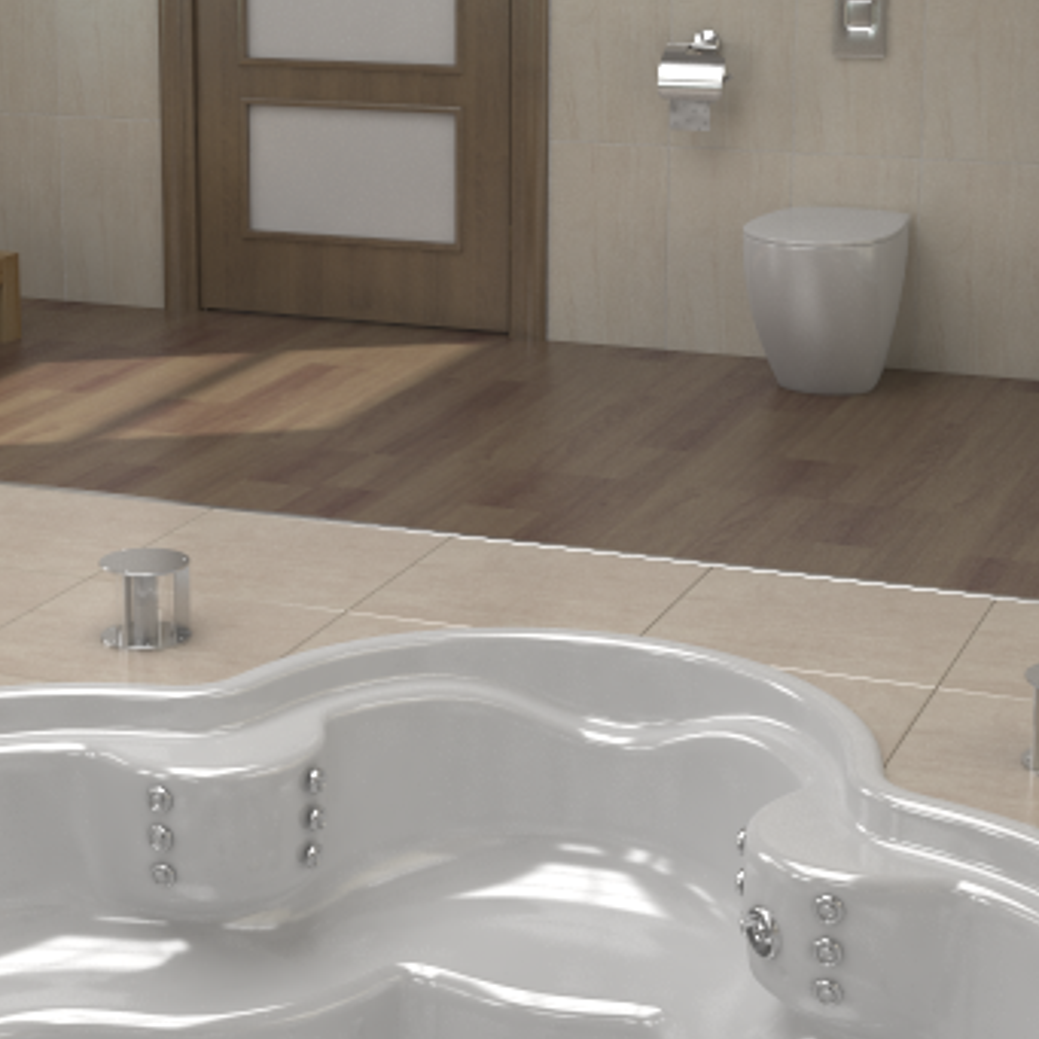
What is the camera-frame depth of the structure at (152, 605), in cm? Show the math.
Edges: (146, 547), (146, 651)
True size across the line of sight ≈ 17.1 cm
Size in pixels = 651 − 547 = 104 px
Focal length ≈ 2700 px
Depth = focal length × true size / size in pixels = 2700 × 17.1 / 104 = 443.9 cm
